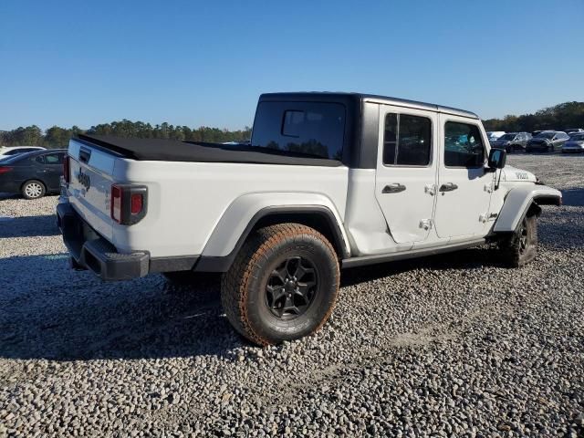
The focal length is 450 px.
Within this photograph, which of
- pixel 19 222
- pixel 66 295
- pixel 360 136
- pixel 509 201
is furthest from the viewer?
pixel 19 222

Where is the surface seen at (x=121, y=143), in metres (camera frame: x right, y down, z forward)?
(-1.27, -0.56, 3.36)

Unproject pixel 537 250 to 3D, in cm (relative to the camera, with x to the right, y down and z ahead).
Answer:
(353, 45, 647)

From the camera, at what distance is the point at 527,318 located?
13.3ft

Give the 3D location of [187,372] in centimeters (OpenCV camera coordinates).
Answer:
(-70, 104, 303)

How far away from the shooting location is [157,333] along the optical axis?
3.60 metres

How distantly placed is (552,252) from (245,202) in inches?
208

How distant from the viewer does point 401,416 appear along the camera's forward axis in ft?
8.46

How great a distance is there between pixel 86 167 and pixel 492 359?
131 inches

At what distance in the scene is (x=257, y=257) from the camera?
3.13 m

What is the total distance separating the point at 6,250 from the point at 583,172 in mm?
21412

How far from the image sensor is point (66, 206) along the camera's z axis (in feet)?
13.1

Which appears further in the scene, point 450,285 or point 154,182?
point 450,285

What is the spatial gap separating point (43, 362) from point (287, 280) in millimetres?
1795

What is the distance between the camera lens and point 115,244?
288 cm

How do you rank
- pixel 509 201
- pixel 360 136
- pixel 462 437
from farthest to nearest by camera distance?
1. pixel 509 201
2. pixel 360 136
3. pixel 462 437

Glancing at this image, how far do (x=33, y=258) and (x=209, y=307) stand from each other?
3.22 m

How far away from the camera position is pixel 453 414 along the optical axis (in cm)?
261

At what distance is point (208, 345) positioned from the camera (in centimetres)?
342

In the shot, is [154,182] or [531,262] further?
[531,262]

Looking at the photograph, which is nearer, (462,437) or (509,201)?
(462,437)

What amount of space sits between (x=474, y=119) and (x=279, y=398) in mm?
3678

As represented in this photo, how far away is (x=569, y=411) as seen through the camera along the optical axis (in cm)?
266
